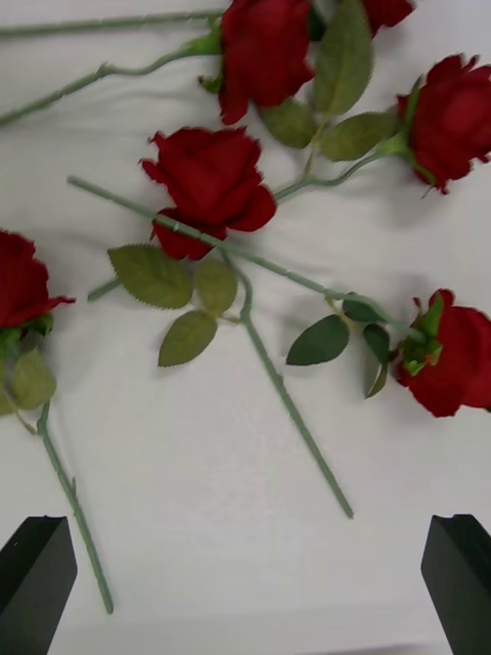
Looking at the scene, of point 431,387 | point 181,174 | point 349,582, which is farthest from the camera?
point 349,582

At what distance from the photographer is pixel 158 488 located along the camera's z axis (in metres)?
0.328

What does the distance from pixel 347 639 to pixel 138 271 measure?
1.205ft

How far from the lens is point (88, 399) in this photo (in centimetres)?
31.8

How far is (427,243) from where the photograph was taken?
34.3 cm

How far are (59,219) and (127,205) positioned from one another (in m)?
0.054

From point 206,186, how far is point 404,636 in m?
0.422

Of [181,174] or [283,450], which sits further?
[283,450]

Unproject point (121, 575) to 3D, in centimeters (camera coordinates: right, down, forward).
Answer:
(-9.8, 20.4, 32.9)

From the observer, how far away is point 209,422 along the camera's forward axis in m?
0.330

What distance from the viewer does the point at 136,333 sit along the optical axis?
0.319m

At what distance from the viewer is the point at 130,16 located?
0.999 ft

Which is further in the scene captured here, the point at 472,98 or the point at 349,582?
the point at 349,582

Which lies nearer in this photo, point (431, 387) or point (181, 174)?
point (181, 174)

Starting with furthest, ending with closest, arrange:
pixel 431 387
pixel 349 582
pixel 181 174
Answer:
1. pixel 349 582
2. pixel 431 387
3. pixel 181 174

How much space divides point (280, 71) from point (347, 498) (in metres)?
0.335

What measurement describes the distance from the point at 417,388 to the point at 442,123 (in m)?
0.193

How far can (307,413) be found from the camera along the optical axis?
0.339 metres

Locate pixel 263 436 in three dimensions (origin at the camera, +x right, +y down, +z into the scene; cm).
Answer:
(1.9, 9.0, 33.6)

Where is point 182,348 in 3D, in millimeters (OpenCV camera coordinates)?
(-45, 15, 316)

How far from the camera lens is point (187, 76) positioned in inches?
12.28

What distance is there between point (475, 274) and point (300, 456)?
22.0 centimetres

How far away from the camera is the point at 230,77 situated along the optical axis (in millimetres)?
276
